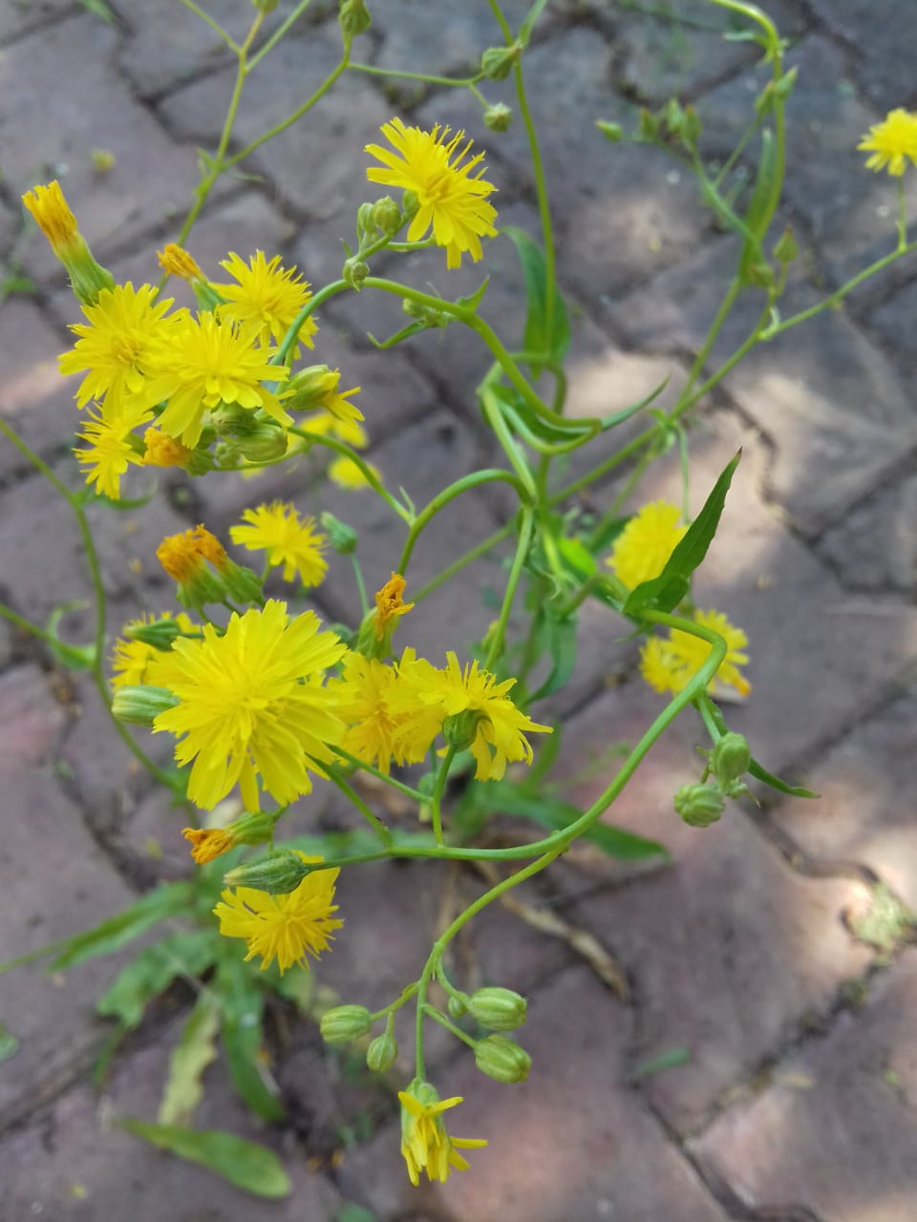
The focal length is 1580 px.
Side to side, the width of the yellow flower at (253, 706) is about 2.4 cm.
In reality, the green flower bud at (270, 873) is 0.6 cm wide.
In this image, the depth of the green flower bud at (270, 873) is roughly 22.1 cm.
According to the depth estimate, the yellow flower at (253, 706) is 21.4 cm from the camera.
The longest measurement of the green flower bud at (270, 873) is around 1.3 cm.
